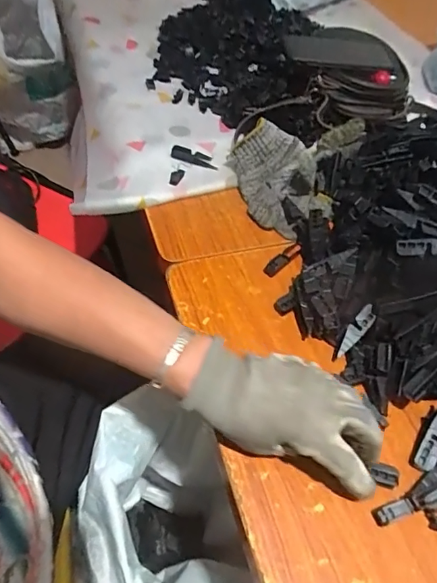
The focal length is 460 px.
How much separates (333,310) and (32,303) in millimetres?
281

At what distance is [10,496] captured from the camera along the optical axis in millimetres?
398

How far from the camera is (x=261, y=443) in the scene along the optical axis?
371 mm

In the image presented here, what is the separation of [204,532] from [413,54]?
3.124 ft

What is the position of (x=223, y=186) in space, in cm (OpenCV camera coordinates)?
(0.6, -13.5, 59.3)

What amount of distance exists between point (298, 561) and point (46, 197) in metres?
0.69

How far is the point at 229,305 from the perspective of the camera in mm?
488

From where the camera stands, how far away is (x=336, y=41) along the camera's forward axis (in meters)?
0.72

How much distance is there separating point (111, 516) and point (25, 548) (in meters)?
0.12

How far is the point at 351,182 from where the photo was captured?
56.3cm

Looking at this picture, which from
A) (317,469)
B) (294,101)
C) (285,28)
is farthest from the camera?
(285,28)

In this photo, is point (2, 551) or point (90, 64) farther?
point (90, 64)

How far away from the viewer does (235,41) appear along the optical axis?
808 mm

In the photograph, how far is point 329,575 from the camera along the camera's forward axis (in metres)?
0.36

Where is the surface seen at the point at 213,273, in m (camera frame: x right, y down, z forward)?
(-0.006, -0.020, 0.517)

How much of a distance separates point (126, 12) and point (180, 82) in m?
0.28

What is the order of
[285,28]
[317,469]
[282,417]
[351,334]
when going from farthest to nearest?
1. [285,28]
2. [351,334]
3. [317,469]
4. [282,417]

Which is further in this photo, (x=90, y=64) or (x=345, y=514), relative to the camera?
(x=90, y=64)

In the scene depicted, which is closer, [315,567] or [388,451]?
[315,567]

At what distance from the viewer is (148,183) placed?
0.58 m

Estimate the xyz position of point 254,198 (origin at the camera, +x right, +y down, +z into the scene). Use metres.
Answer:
(0.045, -0.116, 0.578)

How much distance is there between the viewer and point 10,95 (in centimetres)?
120.5

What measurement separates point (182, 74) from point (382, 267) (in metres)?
0.48
